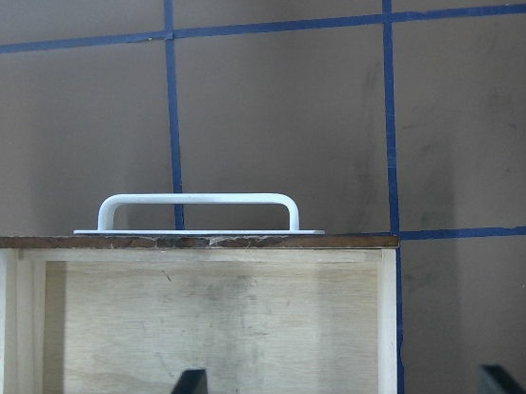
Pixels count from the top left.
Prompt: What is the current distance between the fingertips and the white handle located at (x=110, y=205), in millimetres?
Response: approx. 277 millimetres

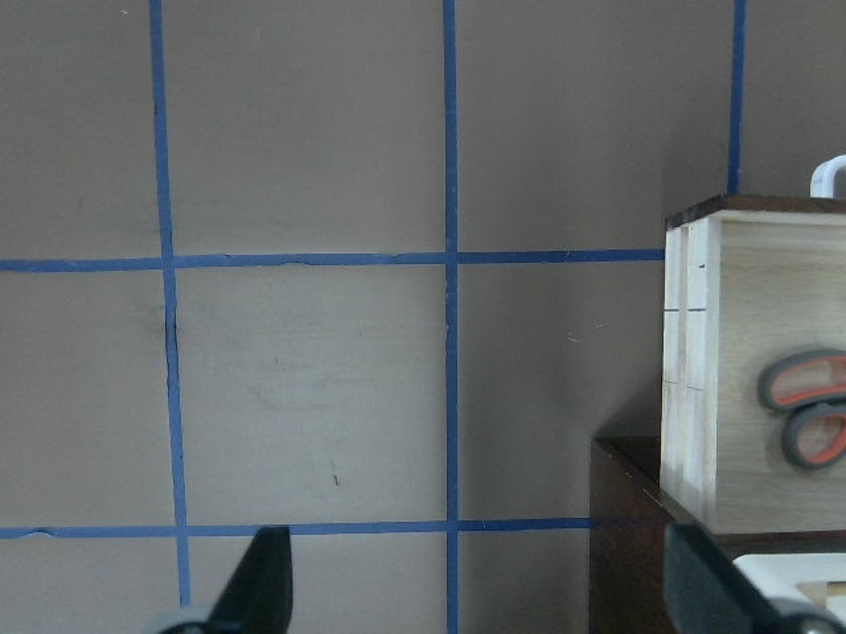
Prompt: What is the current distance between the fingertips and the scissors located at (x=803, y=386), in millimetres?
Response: approx. 355 millimetres

